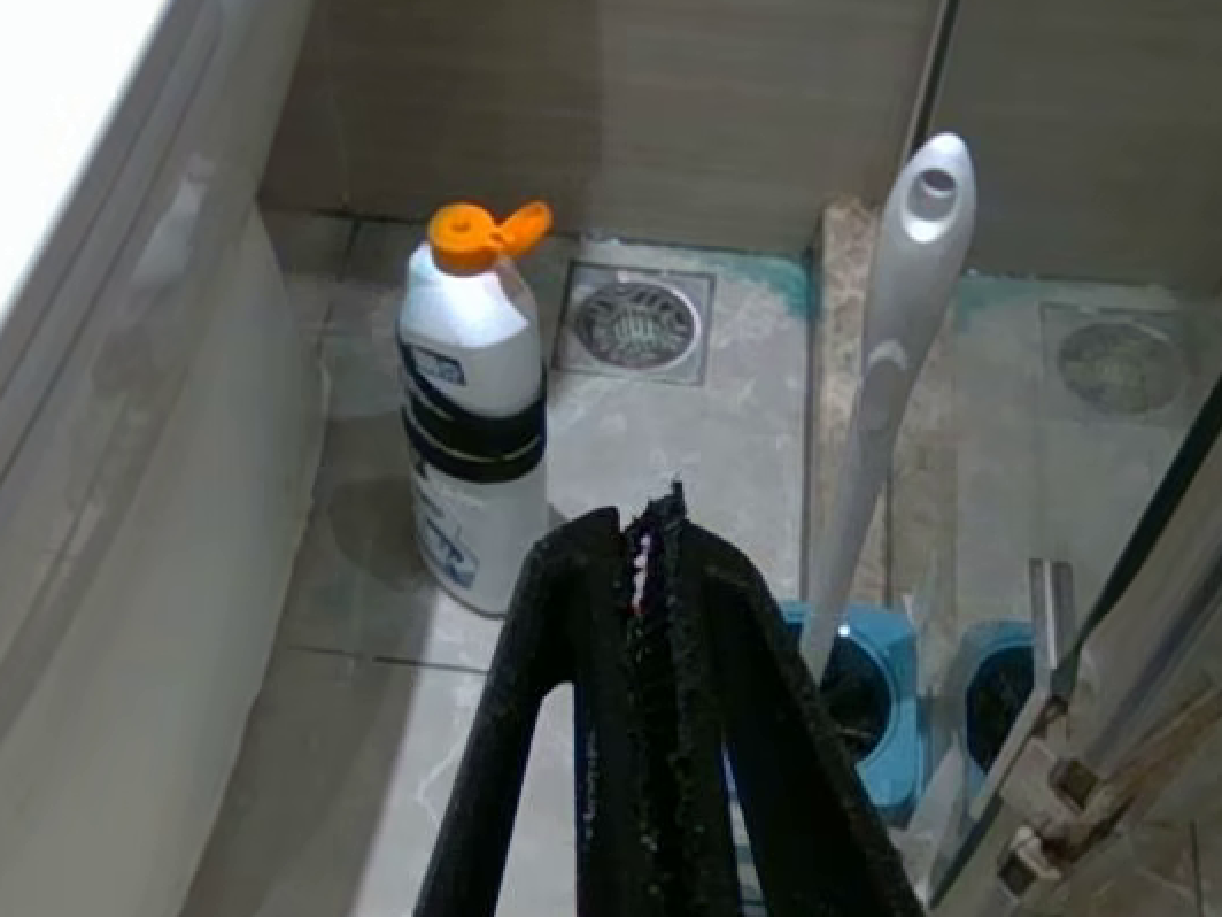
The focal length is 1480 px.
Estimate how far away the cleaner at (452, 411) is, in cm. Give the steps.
Real size: about 7.2 cm
Endpoints: (400, 411), (547, 411)
Apparent size = 547 - 400 = 147 px
Distance from the camera = focal length * real size / apparent size = 1480 * 7.2 / 147 = 72.5 cm
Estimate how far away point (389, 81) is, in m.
0.943
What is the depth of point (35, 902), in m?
0.571
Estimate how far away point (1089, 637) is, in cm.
40.0
